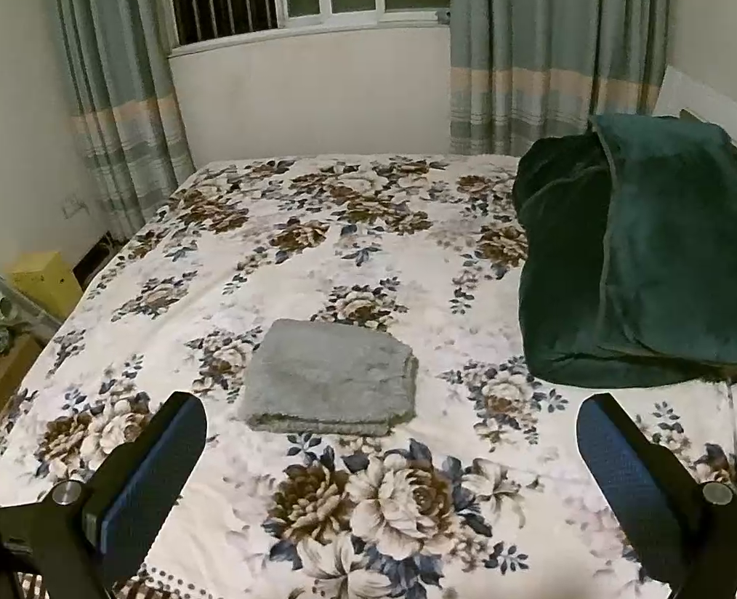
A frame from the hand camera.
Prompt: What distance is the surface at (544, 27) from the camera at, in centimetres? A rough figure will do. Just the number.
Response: 133

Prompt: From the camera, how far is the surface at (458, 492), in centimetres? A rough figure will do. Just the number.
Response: 68

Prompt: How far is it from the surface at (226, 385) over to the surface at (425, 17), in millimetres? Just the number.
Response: 1546

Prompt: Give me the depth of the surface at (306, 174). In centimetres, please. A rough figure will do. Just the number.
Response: 154

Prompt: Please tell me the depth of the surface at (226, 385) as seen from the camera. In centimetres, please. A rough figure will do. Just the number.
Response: 87

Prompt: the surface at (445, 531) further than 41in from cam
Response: No

